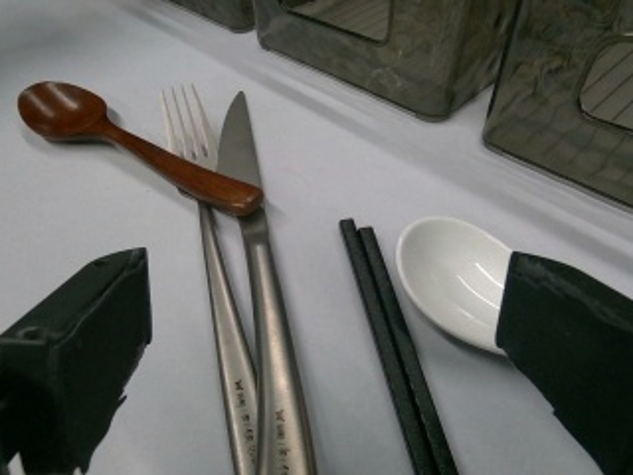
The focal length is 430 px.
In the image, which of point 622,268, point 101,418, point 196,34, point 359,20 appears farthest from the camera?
point 196,34

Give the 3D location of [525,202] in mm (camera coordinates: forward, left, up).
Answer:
(183, -85, 14)

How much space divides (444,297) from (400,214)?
1.97 inches

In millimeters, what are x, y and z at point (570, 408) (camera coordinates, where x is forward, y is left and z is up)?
(74, -42, -28)

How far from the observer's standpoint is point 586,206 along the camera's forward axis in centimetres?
18.0

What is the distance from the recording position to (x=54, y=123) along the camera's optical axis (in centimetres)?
22.1

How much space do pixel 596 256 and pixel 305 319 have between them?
10.8 centimetres

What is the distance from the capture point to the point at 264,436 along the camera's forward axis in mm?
120

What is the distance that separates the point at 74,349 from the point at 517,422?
120 millimetres

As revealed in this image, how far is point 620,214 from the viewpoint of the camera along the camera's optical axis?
177 millimetres

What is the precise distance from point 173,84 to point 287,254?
6.47 inches

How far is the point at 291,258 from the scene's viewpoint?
171mm

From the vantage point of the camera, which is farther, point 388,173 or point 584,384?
point 388,173

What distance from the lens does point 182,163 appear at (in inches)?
7.65

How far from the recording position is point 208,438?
12.6cm

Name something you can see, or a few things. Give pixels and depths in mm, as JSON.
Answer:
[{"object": "wooden spoon", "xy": [149, 153], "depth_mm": 201}, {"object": "white spoon", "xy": [452, 276], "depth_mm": 148}, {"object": "knife", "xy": [244, 157], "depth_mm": 210}, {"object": "fork", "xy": [208, 258], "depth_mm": 169}]

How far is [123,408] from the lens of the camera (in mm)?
133

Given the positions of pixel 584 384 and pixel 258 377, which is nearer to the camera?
pixel 584 384
